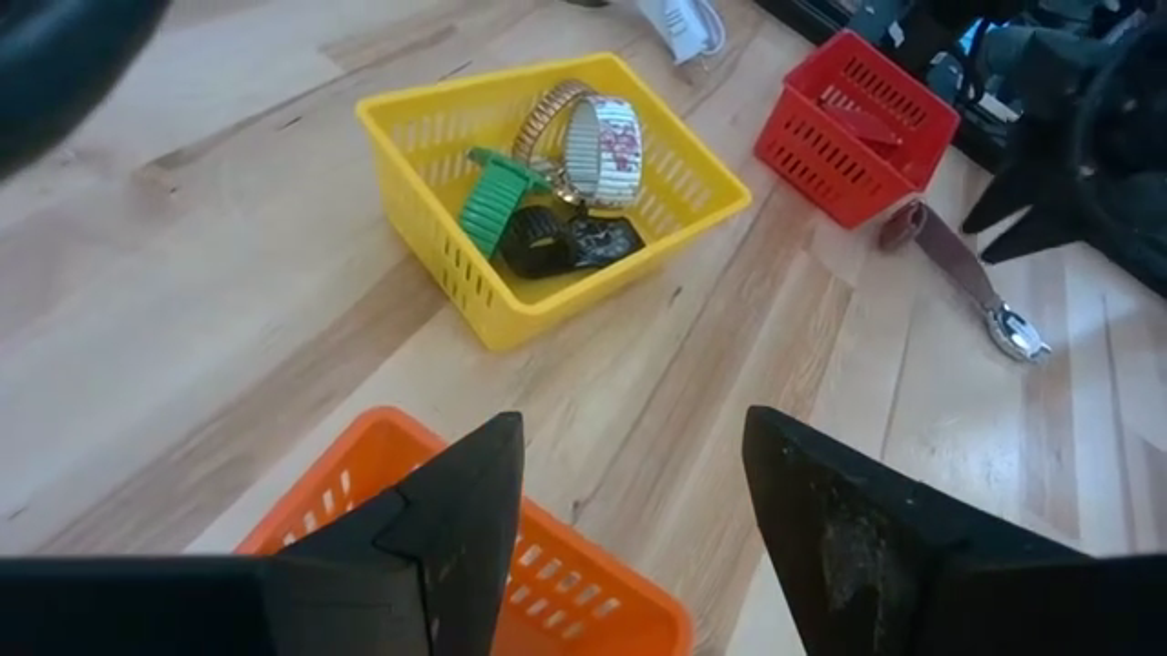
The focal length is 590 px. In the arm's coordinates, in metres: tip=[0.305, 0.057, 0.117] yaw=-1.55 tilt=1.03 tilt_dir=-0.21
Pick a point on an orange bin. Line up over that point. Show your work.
Orange bin: at (586, 609)
Where the gripper would land: (486, 594)
Offset right in the picture ≈ 0.024 m
Offset up in the picture ≈ -0.009 m
Picture right, in the arm's axes = (cos(yaw), sin(yaw)) = (cos(-1.55), sin(-1.55)) = (0.021, -1.000)
Picture up, in the arm's axes = (-sin(yaw), cos(yaw)) = (1.000, 0.021)
Move = offset right × picture right + offset up × picture up = 0.024 × (0.021, -1.000) + (-0.009) × (1.000, 0.021) = (-0.008, -0.024) m
Goal = tip + move = (0.305, 0.057) + (-0.008, -0.024) = (0.297, 0.033) m
Length of the move = √((-0.008)² + (-0.024)²) = 0.025 m
Already lined up (within 0.02 m)? 0.025 ≥ 0.02, so no
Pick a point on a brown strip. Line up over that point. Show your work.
Brown strip: at (148, 520)
Where the gripper would land: (486, 594)
Offset right in the picture ≈ -0.108 m
Offset up in the picture ≈ 0.012 m
Picture right, in the arm's axes = (cos(yaw), sin(yaw)) = (cos(-1.55), sin(-1.55)) = (0.021, -1.000)
Picture up, in the arm's axes = (-sin(yaw), cos(yaw)) = (1.000, 0.021)
Move = offset right × picture right + offset up × picture up = -0.108 × (0.021, -1.000) + 0.012 × (1.000, 0.021) = (0.010, 0.108) m
Goal = tip + move = (0.305, 0.057) + (0.010, 0.108) = (0.315, 0.165) m
Length of the move = √(0.010² + 0.108²) = 0.108 m
Already lined up (within 0.02 m)? 0.108 ≥ 0.02, so no
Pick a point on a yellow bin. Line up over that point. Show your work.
Yellow bin: at (427, 121)
Where the gripper would land: (486, 594)
Offset right in the picture ≈ -0.056 m
Offset up in the picture ≈ 0.176 m
Picture right, in the arm's axes = (cos(yaw), sin(yaw)) = (cos(-1.55), sin(-1.55)) = (0.021, -1.000)
Picture up, in the arm's axes = (-sin(yaw), cos(yaw)) = (1.000, 0.021)
Move = offset right × picture right + offset up × picture up = -0.056 × (0.021, -1.000) + 0.176 × (1.000, 0.021) = (0.175, 0.060) m
Goal = tip + move = (0.305, 0.057) + (0.175, 0.060) = (0.480, 0.117) m
Length of the move = √(0.175² + 0.060²) = 0.185 m
Already lined up (within 0.02 m)? 0.185 ≥ 0.02, so no
